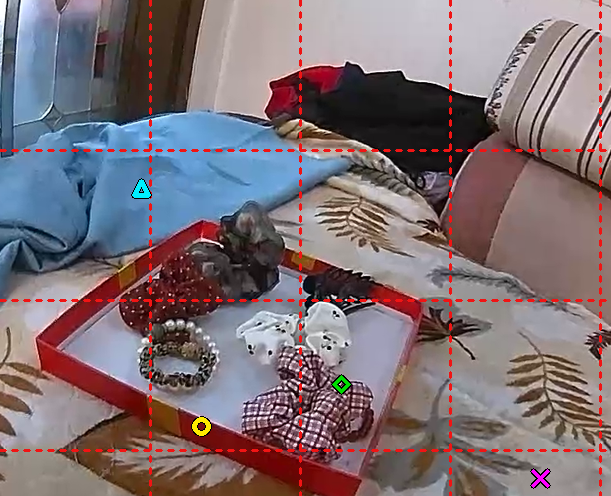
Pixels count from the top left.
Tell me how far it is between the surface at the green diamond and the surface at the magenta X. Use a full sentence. The surface at the green diamond and the surface at the magenta X are 18.8 centimeters apart.
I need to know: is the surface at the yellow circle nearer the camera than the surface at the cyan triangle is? Yes.
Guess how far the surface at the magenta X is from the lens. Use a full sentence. The depth of the surface at the magenta X is 35.4 centimeters.
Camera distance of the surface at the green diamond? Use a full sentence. The estimated depth of the surface at the green diamond from the camera is 35.5 centimeters.
